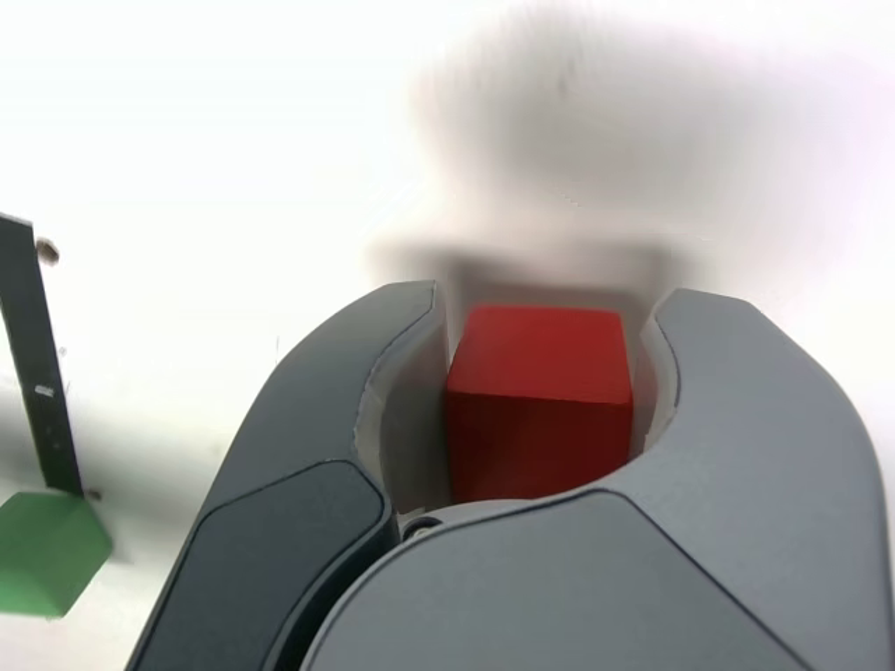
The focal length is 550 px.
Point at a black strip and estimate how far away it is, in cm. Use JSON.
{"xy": [23, 301], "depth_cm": 20.9}
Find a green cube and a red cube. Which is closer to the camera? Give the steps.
Green cube: pixel (53, 541), depth ~ 25.4 cm
Red cube: pixel (539, 383), depth ~ 11.8 cm
Comparison: 11.8 < 25.4
Closer: red cube
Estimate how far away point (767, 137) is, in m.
0.145
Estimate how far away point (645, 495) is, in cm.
6.2
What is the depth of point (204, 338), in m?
0.207
